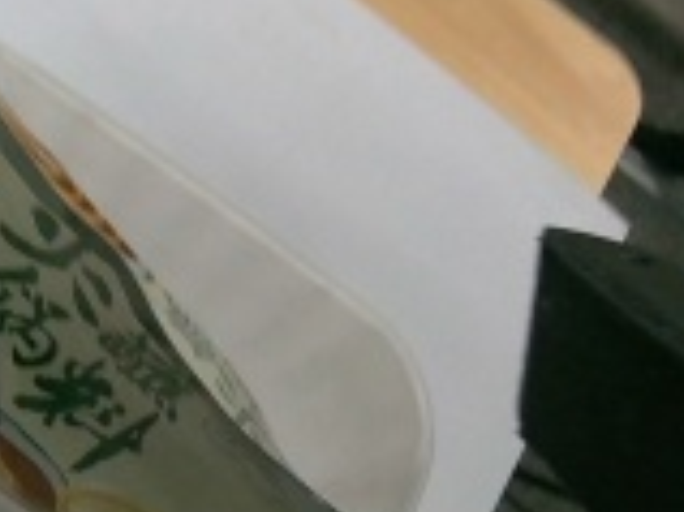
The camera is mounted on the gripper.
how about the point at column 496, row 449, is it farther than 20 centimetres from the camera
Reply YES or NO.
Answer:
YES
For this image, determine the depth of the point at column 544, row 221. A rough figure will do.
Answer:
About 34 centimetres
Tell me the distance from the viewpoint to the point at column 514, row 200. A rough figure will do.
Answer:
About 34 centimetres
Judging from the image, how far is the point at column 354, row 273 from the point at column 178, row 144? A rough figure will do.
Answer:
About 7 centimetres
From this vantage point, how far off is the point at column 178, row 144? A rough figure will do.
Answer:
About 29 centimetres
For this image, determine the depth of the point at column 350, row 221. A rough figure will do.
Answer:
About 31 centimetres
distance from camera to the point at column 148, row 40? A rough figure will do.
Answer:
About 30 centimetres
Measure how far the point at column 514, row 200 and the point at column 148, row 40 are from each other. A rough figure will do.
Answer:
About 14 centimetres
